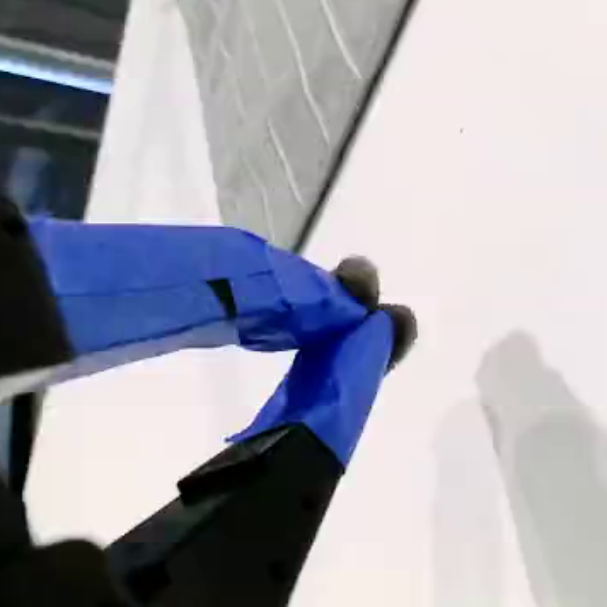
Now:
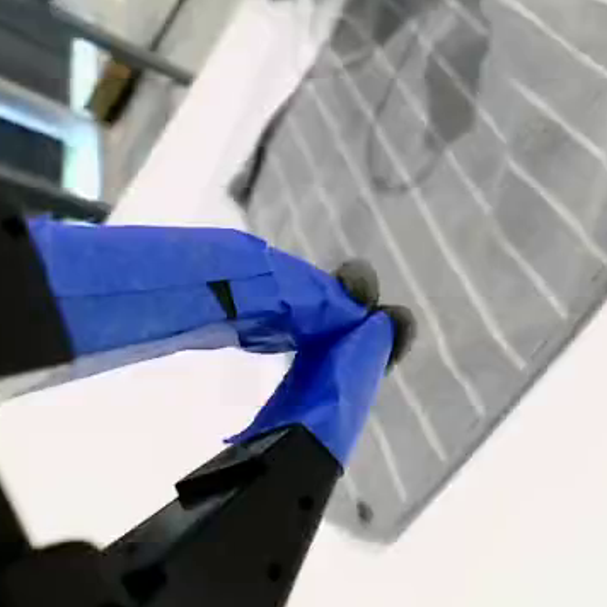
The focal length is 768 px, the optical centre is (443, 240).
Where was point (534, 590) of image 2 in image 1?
[401, 282]
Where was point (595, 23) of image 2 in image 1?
out of view
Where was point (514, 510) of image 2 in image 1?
[383, 202]
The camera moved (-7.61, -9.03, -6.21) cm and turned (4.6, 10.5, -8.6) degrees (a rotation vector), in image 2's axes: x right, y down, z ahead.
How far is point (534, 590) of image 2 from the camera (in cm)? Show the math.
Same point in image 1: (401, 282)
Lens distortion: small
With the camera's turn undone = (401, 282) rotated by (-4.6, -10.5, 8.6) degrees = (246, 328)
Disparity in x = 246 - 534 = -288 px
Pixels from centre = 246 - 443 = -197 px
Depth = (focal length × move right - pixels from centre × move ahead) / disparity = (768 × (-7.61) - (-197) × (-6.21)) / (-288) = (-5844.48 - 1223.37) / (-288) = -7067.85 / (-288) = 24.5 cm
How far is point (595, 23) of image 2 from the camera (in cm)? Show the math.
Same point in image 1: out of view, so can't triangulate
Depth by eye ≈ 29.9 cm
